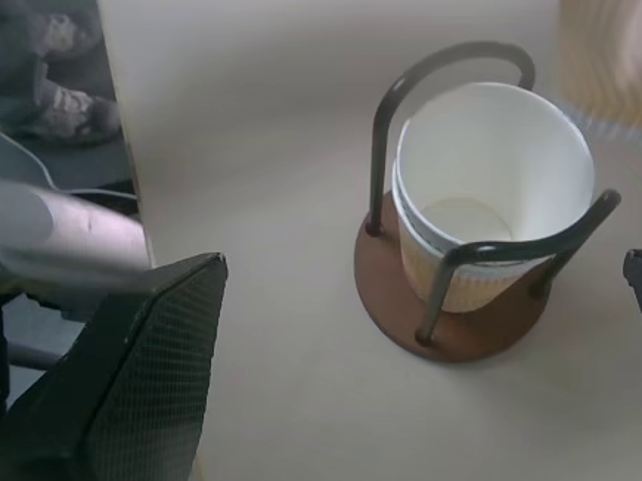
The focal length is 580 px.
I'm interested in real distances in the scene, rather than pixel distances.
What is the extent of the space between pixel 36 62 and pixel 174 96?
2.888 ft

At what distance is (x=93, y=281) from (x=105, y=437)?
19.24 inches

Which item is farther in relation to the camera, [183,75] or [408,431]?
[183,75]

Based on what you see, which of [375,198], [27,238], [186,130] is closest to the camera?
[375,198]

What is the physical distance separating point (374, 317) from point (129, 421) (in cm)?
23.0

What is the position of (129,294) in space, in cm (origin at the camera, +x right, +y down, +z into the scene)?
(-2.5, 0.7, 7.8)

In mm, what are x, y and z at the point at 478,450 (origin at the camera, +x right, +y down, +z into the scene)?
(74, 98, 268)

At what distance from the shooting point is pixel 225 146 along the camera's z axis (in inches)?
13.48

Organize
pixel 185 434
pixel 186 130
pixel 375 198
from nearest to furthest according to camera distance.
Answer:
pixel 185 434 → pixel 375 198 → pixel 186 130

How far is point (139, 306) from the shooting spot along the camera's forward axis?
75 mm

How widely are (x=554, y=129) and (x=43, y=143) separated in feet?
4.027

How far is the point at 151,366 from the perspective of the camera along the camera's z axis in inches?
2.86

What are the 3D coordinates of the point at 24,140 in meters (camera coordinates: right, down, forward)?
(-0.601, -0.203, 1.222)

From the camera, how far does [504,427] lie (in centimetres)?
27.0

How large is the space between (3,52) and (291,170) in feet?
2.942

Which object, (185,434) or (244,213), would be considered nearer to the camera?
(185,434)

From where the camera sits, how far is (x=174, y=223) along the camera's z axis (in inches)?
12.83

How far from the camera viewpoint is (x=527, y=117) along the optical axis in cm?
21.6

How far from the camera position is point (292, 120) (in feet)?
1.136

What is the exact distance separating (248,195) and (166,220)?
4.7 centimetres

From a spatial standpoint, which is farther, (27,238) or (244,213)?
(27,238)

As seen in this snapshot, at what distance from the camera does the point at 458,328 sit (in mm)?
286

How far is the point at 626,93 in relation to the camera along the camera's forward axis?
0.522 ft
